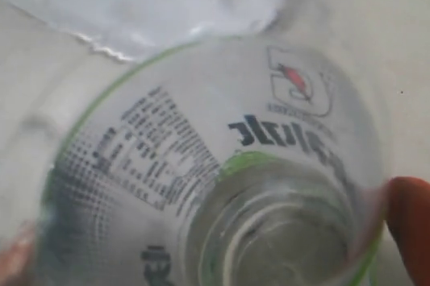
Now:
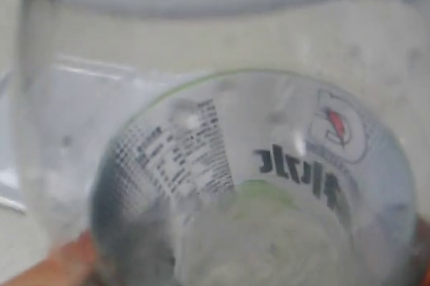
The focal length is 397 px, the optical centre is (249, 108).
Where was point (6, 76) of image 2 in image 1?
out of view
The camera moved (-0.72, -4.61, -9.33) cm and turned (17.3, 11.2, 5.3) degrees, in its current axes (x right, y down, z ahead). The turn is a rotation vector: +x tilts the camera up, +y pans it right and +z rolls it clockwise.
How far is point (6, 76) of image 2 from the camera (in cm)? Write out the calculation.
In image 1: out of view, so can't triangulate
Estimated depth: about 48.2 cm
